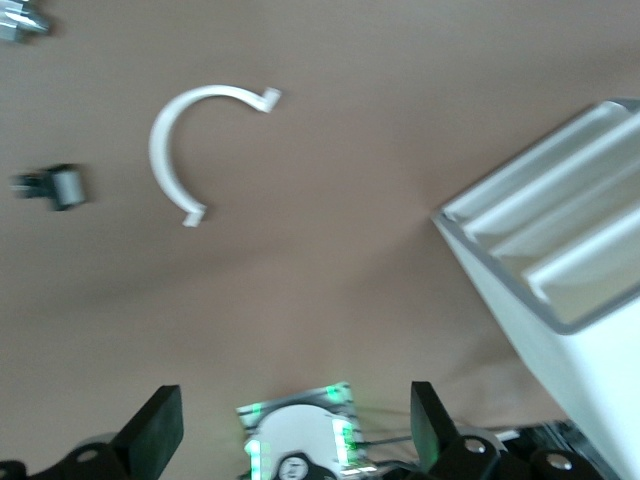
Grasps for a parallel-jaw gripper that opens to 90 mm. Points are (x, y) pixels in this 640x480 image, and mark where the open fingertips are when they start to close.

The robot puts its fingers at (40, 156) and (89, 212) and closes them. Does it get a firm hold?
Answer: Yes

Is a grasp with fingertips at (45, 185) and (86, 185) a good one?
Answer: Yes

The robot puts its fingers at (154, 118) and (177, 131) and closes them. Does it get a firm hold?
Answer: Yes

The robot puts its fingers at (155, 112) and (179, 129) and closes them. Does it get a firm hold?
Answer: Yes

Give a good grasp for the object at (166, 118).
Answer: [[154, 109], [182, 127]]

